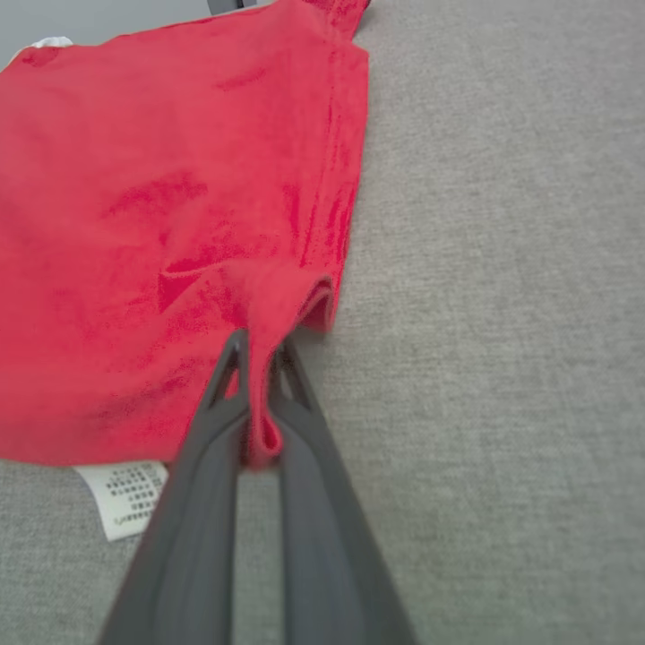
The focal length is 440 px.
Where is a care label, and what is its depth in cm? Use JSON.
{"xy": [124, 485], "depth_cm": 13.4}
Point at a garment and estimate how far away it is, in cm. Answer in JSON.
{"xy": [73, 213], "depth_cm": 20.1}
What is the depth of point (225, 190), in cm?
17.9
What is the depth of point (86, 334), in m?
0.168
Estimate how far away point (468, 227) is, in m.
0.151
